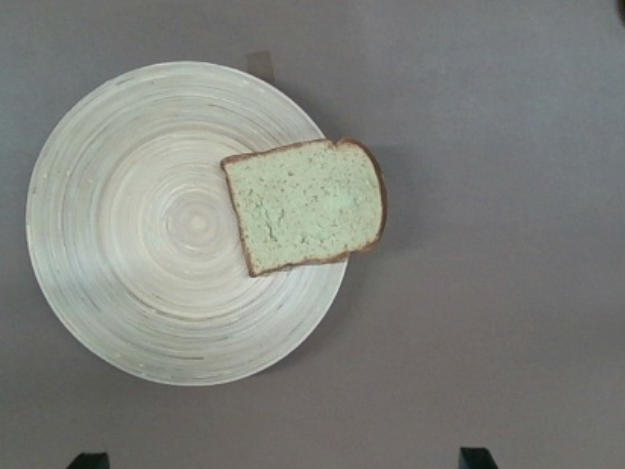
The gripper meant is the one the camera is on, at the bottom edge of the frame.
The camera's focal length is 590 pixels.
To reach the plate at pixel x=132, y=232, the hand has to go left.
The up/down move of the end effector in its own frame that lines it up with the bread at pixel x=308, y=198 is 6.7 centimetres up.
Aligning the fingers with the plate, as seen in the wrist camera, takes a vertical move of 3.2 centimetres up.
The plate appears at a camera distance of 57.0 centimetres.
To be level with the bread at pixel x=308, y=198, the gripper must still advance 36.9 centimetres.
